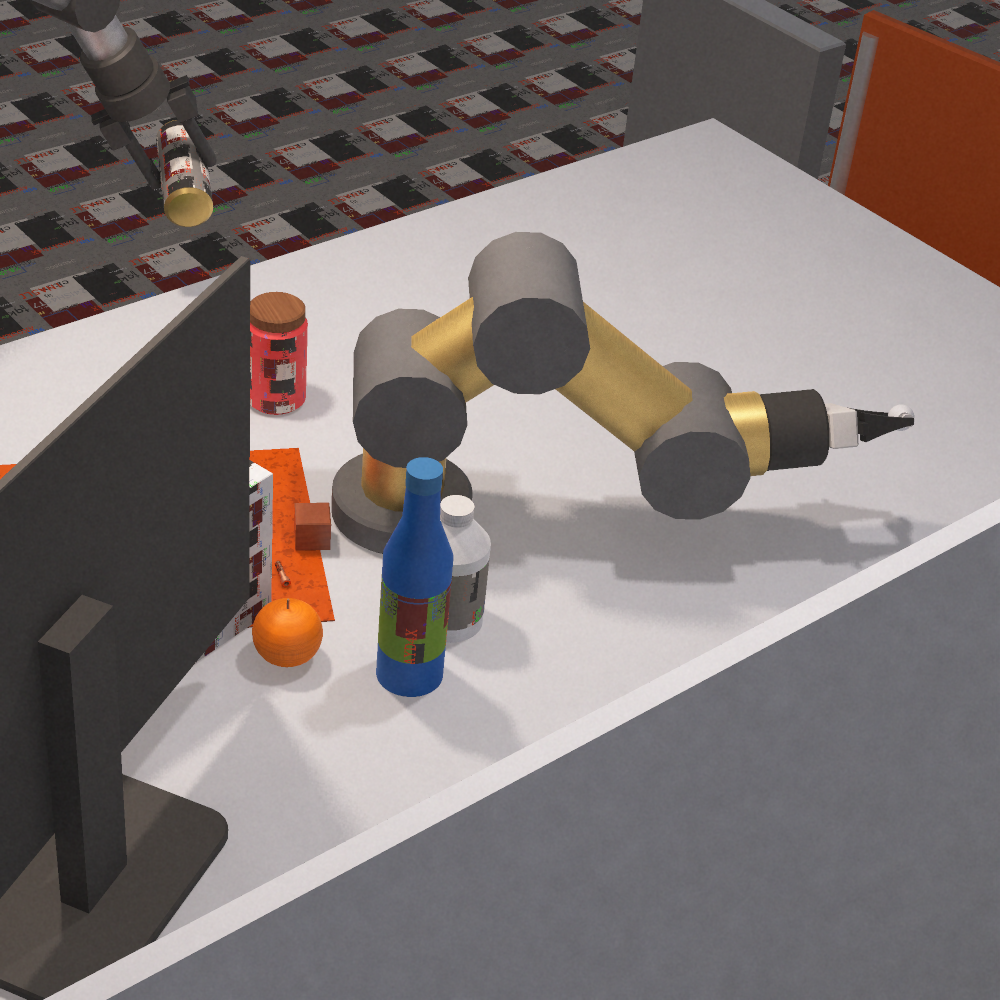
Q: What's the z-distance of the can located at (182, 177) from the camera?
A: 6.8 ft
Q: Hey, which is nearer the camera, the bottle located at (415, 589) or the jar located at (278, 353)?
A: the bottle
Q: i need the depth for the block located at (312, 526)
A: 5.9 ft
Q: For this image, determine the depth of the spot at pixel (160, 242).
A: 12.6 ft
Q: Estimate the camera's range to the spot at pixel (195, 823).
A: 5.1 ft
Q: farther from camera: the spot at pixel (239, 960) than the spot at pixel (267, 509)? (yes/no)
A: no
